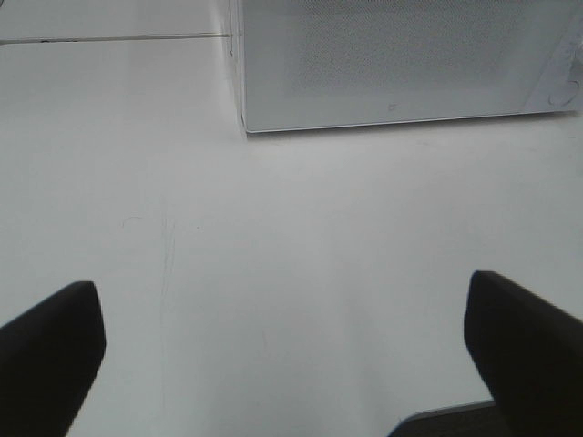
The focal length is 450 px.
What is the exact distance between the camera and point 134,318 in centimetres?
37.4

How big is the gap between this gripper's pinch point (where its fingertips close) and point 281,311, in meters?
0.270

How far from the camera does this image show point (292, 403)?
0.334 m

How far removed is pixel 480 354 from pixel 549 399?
0.027 m

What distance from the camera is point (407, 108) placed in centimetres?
52.2

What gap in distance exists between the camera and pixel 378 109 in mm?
516

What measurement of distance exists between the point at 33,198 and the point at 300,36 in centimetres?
30.9

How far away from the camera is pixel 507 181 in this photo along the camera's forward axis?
49.6 centimetres

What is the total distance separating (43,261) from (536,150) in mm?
536

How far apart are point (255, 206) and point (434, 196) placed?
0.190 m

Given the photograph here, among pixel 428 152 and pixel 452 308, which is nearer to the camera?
pixel 452 308

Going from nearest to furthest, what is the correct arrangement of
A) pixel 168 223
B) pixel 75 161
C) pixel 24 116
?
pixel 168 223 < pixel 75 161 < pixel 24 116

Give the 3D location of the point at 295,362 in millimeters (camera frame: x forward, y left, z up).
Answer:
(355, -4, -129)

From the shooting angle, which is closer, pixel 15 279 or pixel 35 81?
pixel 15 279

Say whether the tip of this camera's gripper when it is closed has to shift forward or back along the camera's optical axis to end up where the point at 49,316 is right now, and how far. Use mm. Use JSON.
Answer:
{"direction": "back", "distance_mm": 24}

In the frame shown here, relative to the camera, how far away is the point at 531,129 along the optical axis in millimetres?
556

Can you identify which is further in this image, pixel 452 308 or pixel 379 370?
pixel 452 308

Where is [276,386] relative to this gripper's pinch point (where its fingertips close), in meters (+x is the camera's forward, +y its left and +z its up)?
(0.221, 0.010, -0.110)

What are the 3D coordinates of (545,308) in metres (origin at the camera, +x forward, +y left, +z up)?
(0.098, -0.055, -0.024)

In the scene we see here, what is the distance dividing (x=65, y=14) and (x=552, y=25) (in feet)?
2.185

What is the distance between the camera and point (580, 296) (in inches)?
15.92

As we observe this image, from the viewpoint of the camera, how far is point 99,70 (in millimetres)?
604

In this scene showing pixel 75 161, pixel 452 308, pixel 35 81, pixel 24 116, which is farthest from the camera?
pixel 35 81

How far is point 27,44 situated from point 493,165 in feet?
2.100

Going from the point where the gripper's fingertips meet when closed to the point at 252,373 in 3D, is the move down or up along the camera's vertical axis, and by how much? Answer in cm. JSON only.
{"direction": "down", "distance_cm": 10.3}

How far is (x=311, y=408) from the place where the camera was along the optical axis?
332 mm

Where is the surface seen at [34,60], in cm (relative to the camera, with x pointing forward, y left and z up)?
(61.5, 34.6, 18.7)
